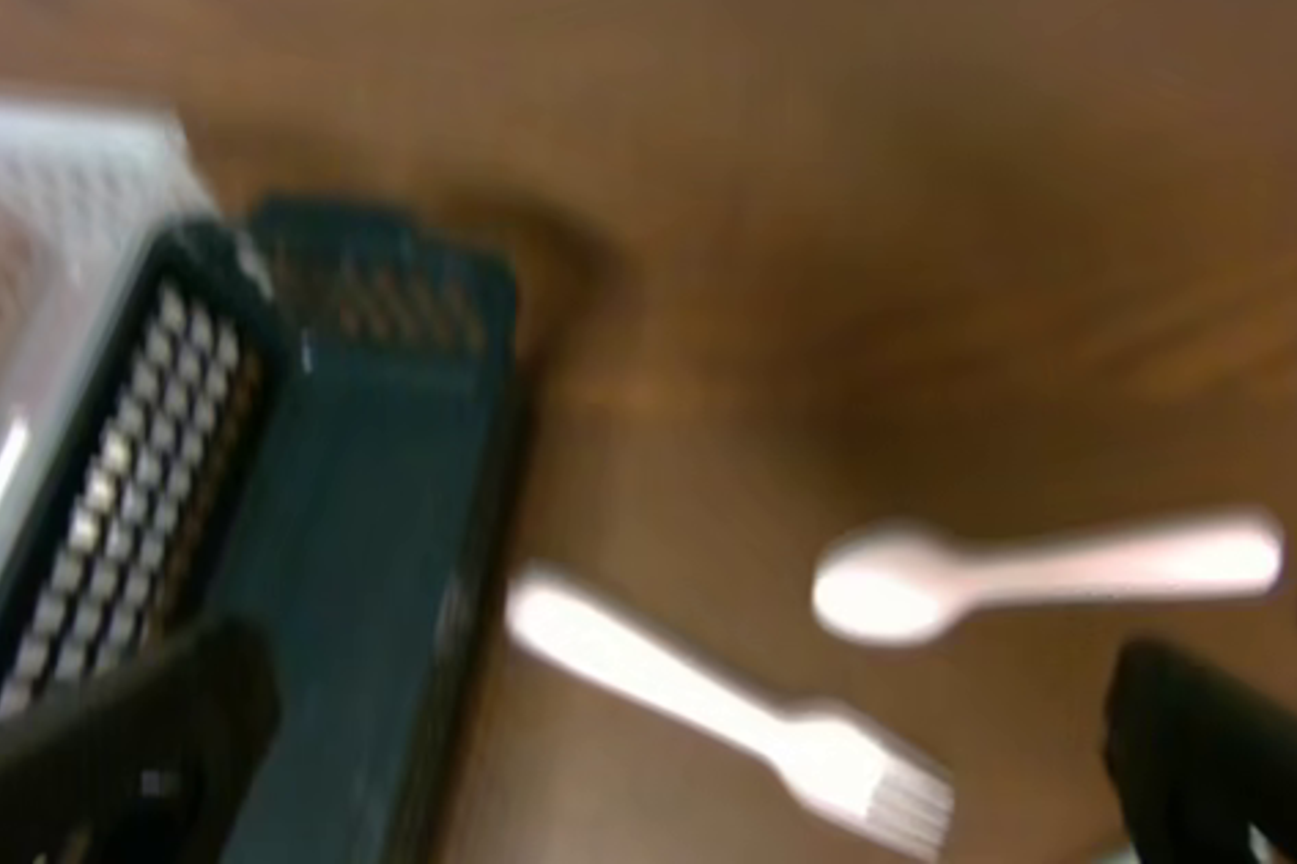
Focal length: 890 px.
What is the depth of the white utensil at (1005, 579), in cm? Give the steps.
True size ≈ 15.9 cm
Opposite edges: (814, 587), (1277, 569)
Apparent size = sqrt((1277 - 814)^2 + (587 - 569)^2) = 463 px
Distance = focal length * true size / apparent size = 890 * 15.9 / 463 = 30.6 cm
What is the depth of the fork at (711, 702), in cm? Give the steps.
True size ≈ 16.3 cm
Opposite edges: (508, 600), (947, 820)
Apparent size = sqrt((947 - 508)^2 + (820 - 600)^2) = 491 px
Distance = focal length * true size / apparent size = 890 * 16.3 / 491 = 29.5 cm
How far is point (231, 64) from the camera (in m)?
0.42
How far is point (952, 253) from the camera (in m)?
0.35
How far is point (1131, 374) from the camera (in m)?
0.33
